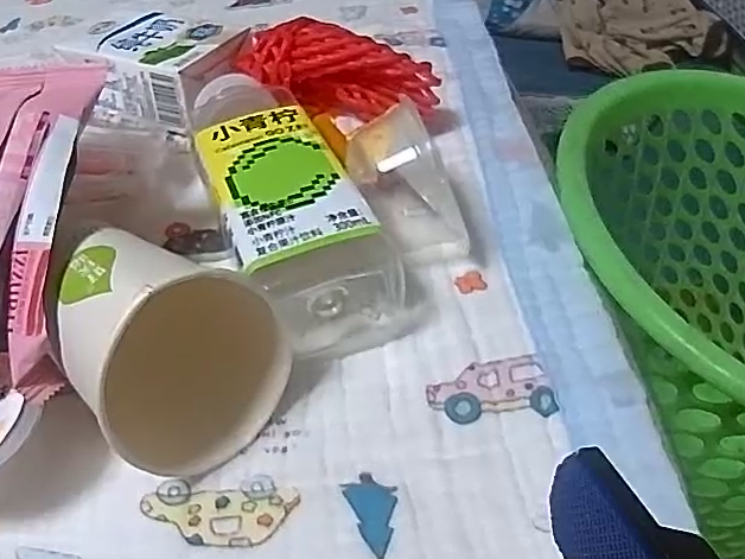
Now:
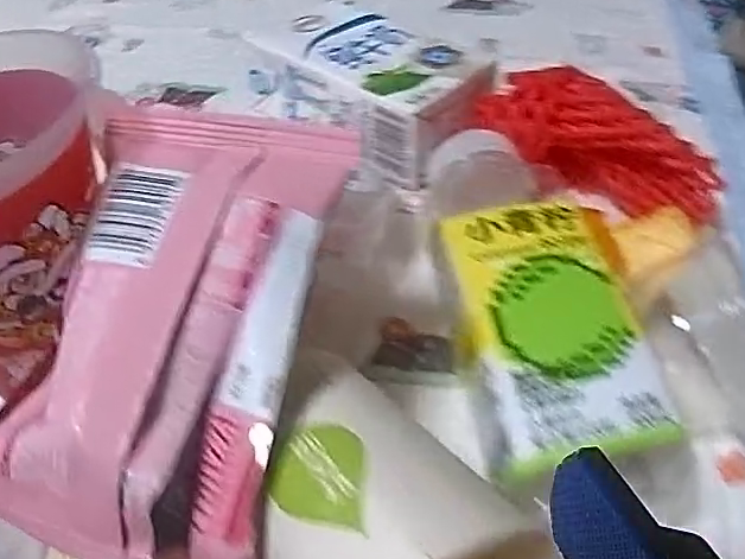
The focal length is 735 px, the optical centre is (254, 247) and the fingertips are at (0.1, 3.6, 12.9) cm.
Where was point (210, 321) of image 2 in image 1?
[6, 189]
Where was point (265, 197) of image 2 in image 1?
[40, 109]
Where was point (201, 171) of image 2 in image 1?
out of view
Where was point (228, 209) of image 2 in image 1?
[15, 120]
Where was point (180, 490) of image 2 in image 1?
out of view
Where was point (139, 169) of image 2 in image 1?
out of view
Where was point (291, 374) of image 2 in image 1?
[62, 214]
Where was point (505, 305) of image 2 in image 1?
[237, 173]
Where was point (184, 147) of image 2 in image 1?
out of view
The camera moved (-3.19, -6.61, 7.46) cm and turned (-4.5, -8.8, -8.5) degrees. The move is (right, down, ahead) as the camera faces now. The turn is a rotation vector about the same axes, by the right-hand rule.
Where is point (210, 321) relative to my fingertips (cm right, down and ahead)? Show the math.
Same point in image 1: (6, 189)
Lens distortion: small
With the camera's turn undone = (6, 189) rotated by (4.5, 8.8, 8.5) degrees = (139, 107)
Disparity in y = 107 - 321 = -214 px
Pixels from centre = 107 - 247 = -140 px
Depth = (focal length * move down - pixels from centre * move ahead) / disparity = (735 * (-6.61) - (-140) * 7.46) / (-214) = (-4858.35 - (-1044.4)) / (-214) = -3813.95 / (-214) = 17.8 cm
Right of the camera = (x - centre x) * depth / focal length = (210 - 254) * 17.8 / 735 = -1.1 cm
Down from the camera = (y - centre y) * depth / focal length = (321 - 247) * 17.8 / 735 = 1.8 cm
Offset = (right, down, depth) - fingertips = (-1.1, 1.8, 17.8) - (0.1, 3.6, 12.9) = (-1.2, -1.8, 4.9) cm
Between the fingers? no
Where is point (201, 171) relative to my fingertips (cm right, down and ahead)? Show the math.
Same point in image 1: out of view, so can't triangulate
Estimated depth ~ 19.3 cm
Right of the camera = (x - centre x) * depth / focal length = (201 - 254) * 19.3 / 735 = -1.4 cm
Down from the camera = (y - centre y) * depth / focal length = (171 - 247) * 19.3 / 735 = -2.0 cm
Offset = (right, down, depth) - fingertips = (-1.4, -2.0, 19.3) - (0.1, 3.6, 12.9) = (-1.5, -5.6, 6.4) cm
Between the fingers? no
